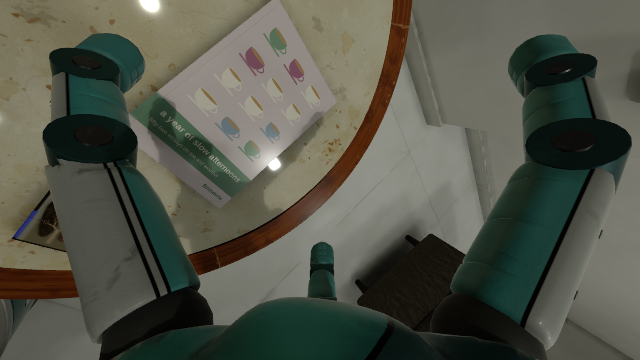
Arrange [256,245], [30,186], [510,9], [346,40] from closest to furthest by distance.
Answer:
[30,186]
[346,40]
[256,245]
[510,9]

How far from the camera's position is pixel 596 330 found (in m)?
1.752

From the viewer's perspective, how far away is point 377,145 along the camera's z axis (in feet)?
3.345

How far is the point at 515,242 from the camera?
5.1 cm

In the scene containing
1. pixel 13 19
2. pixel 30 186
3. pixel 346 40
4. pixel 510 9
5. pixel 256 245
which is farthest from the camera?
pixel 510 9

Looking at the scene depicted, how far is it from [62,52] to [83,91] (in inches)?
0.79

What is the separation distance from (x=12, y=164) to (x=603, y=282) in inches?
88.59

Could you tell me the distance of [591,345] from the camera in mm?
1797

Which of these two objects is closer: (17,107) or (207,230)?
(17,107)

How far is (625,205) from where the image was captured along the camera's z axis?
947mm

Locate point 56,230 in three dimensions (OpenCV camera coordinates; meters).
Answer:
(-0.243, 0.047, 0.221)

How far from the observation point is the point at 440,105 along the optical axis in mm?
986

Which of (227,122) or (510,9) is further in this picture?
(510,9)

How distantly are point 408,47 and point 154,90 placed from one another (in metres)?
0.902

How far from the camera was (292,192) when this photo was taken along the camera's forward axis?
349 mm

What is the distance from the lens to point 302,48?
274mm

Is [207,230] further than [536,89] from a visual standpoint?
Yes

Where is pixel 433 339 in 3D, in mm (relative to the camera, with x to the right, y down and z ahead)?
(20, 28, 42)

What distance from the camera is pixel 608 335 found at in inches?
66.25

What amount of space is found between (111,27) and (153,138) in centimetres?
9.5

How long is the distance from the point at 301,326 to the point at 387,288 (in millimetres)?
1247

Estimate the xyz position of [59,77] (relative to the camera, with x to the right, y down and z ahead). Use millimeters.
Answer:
(-77, -30, 71)

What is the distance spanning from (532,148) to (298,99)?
260 millimetres
